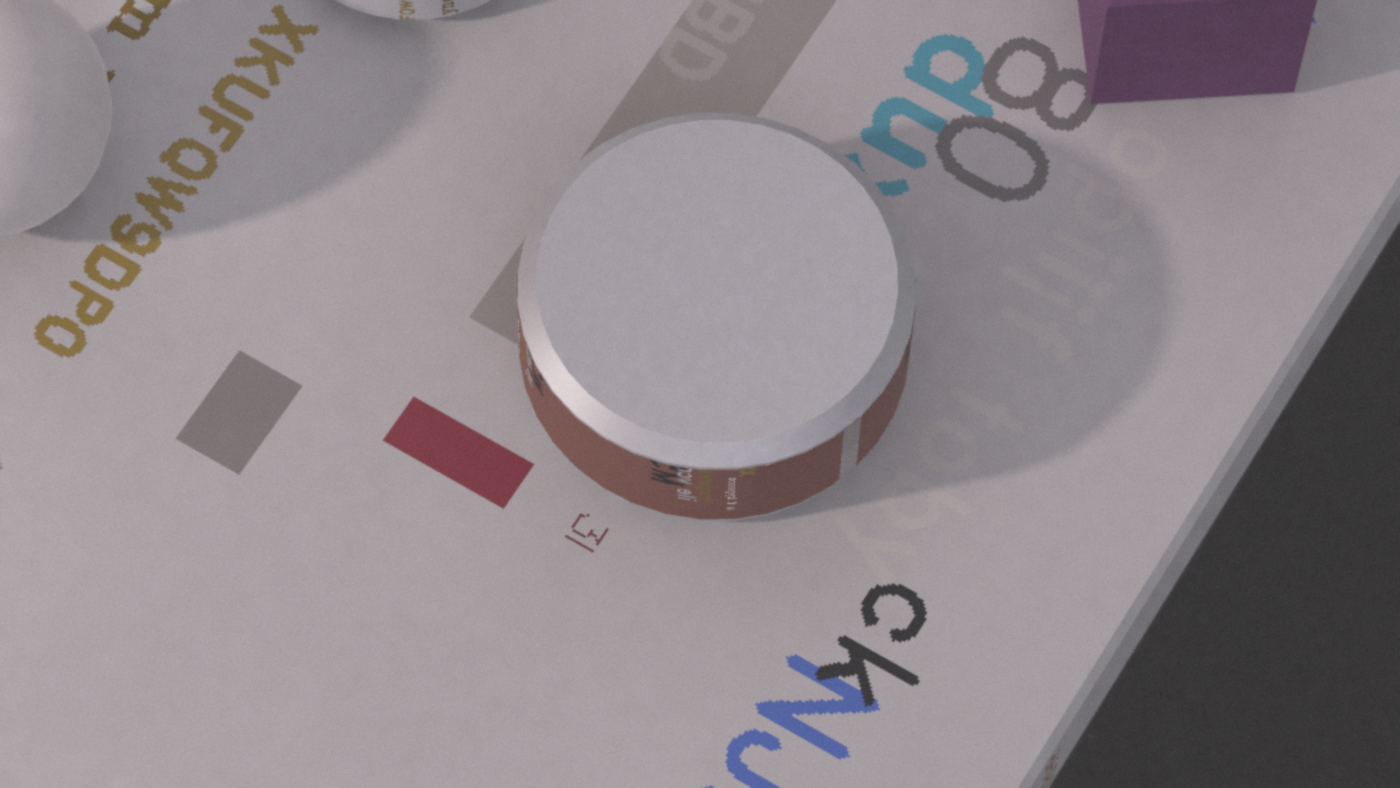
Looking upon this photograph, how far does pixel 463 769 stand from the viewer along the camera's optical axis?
3.529 ft

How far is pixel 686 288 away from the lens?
3.564 feet

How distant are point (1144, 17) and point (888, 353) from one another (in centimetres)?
9.7

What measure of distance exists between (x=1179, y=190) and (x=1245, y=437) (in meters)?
0.061

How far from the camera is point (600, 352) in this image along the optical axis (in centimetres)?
107.9

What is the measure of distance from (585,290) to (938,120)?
105 millimetres

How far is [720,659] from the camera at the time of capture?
3.568ft

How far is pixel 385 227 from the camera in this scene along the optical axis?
44.53 inches

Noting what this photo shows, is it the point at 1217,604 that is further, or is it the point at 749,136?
the point at 1217,604

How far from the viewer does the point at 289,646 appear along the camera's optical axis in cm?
108.7

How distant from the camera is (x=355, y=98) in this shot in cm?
114.5

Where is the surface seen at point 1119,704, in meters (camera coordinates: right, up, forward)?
(0.150, -0.111, 1.835)

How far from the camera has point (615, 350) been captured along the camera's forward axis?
3.542 ft

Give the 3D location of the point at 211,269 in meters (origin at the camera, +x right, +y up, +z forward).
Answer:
(-0.107, 0.027, 1.126)

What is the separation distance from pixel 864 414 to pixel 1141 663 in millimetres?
777

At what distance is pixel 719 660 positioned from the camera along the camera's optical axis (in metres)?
1.087

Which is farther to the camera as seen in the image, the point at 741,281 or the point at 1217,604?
the point at 1217,604

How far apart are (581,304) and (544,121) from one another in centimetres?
7.3

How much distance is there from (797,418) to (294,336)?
0.392ft

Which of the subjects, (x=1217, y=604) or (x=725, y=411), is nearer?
(x=725, y=411)

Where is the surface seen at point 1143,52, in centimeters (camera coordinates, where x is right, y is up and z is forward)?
(9.7, 7.5, 112.6)
